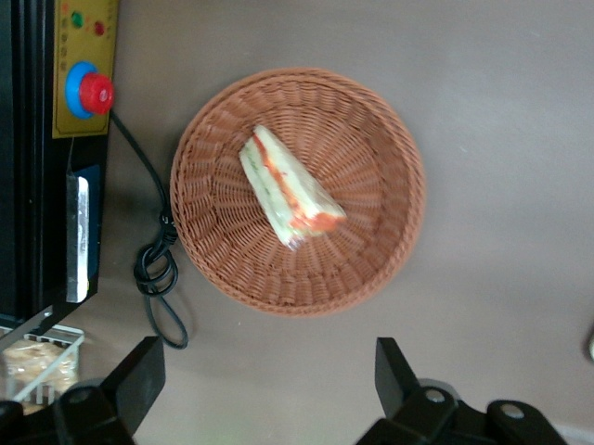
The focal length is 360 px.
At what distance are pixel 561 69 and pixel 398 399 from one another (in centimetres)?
46.0

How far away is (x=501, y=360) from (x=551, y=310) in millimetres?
100

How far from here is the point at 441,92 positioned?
42.2 cm

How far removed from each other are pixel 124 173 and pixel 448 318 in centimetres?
48.7

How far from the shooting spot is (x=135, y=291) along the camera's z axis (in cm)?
52.7

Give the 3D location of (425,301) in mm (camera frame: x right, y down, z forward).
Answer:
(176, 104, 502)

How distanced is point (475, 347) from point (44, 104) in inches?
23.64

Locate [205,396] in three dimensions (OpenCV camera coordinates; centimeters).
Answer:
(-15.1, 27.1, 57.5)

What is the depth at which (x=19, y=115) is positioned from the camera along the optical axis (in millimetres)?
331

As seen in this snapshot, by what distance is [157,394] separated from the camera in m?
0.139

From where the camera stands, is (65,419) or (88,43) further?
(88,43)

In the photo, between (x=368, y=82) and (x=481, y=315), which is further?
(x=481, y=315)

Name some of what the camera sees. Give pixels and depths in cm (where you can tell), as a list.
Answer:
- looped cable [158, 269]
- basket [380, 139]: 41.1 cm
- sandwich [290, 197]: 35.4 cm

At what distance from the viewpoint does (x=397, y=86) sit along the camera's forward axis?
42.4 centimetres

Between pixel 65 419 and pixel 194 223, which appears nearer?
pixel 65 419

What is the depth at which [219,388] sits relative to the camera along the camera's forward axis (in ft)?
1.865

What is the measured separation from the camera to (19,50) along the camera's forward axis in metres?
0.313

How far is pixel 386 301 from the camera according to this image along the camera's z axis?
0.505 meters
